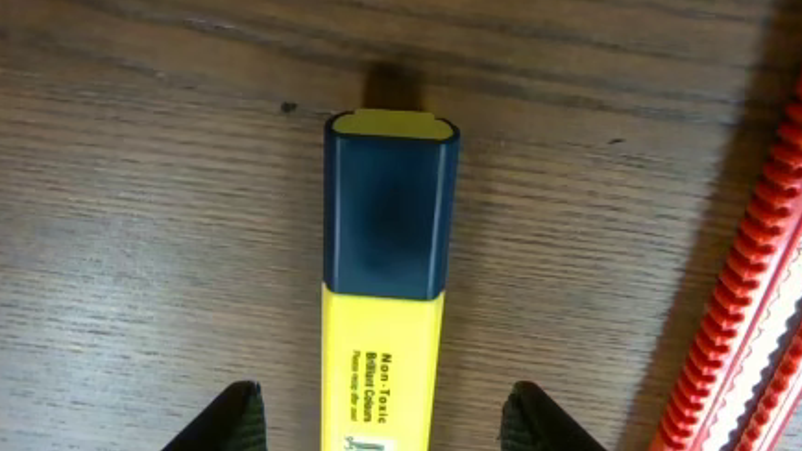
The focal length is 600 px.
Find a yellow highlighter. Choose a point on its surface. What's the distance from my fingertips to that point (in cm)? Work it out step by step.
Where the fingertips would meet: pixel (385, 409), depth ≈ 9.5 cm
Yellow highlighter: pixel (392, 148), depth ≈ 10.4 cm
Ahead = object depth − fingertip depth = 10.4 − 9.5 = 0.9 cm
Right of the fingertips ≈ 0.1 cm
Down from the fingertips ≈ -4.2 cm
Straight-line distance = √(ahead² + right² + down²) = √(0.9² + 0.1² + (-4.2)²) = 4.3 cm
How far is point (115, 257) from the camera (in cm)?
13.8
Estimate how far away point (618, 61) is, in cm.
11.2
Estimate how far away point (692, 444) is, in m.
0.138
